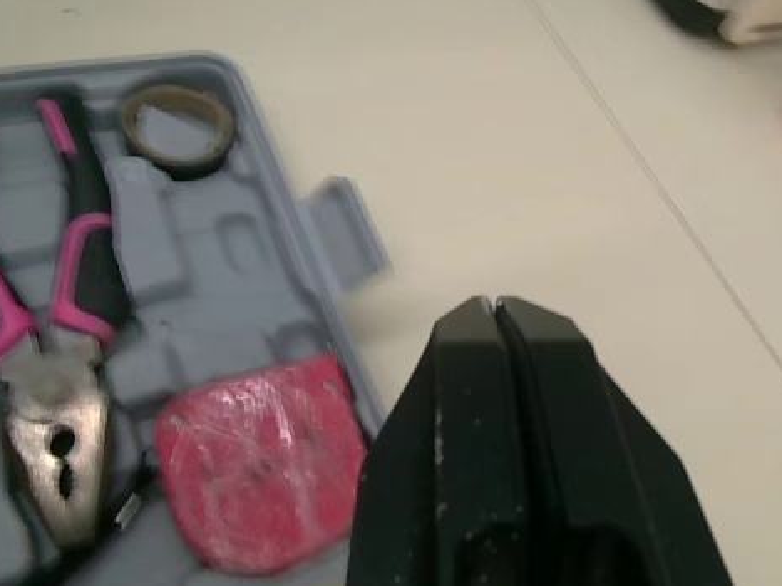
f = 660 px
Q: When you look at this picture and think about how far things are from the camera, which would you say is nearer, the pliers at x=59, y=402 or the tape roll at x=200, y=106?
A) the pliers
B) the tape roll
A: A
Q: how wide the tape roll at x=200, y=106 is?
A) 0.029 m
B) 0.044 m
A: B
Q: Find the distance between the pliers at x=59, y=402 and the tape roll at x=200, y=106.
A) 0.125 m
B) 0.061 m
C) 0.254 m
A: A
